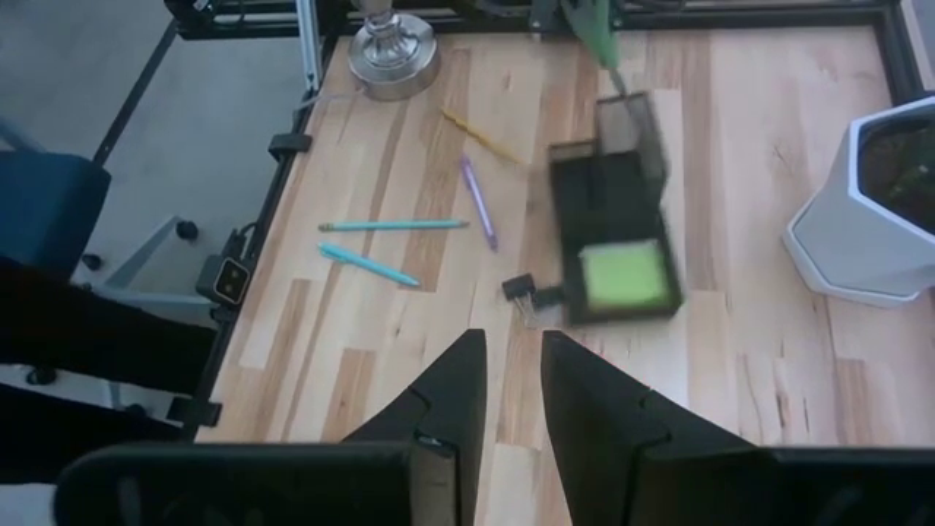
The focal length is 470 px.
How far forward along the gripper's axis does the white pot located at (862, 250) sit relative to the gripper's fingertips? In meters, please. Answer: 0.271 meters
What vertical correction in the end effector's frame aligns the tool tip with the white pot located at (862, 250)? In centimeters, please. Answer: down: 6.8 centimeters
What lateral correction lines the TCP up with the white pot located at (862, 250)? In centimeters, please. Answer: right: 31.5 centimeters
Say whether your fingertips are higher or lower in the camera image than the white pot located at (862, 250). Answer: lower
